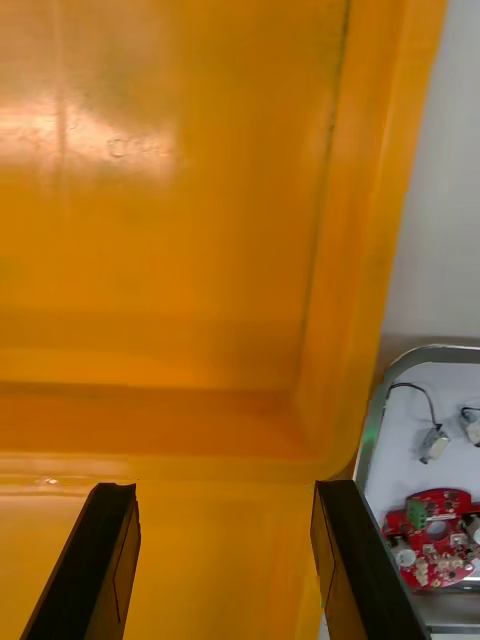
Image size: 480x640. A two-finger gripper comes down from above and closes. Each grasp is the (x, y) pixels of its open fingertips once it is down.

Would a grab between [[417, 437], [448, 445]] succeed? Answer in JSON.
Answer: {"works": true}

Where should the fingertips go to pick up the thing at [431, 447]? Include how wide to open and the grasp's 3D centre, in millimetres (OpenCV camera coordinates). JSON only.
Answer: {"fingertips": [[412, 439], [448, 450]], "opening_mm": 32, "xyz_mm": [152, 102, 295]}

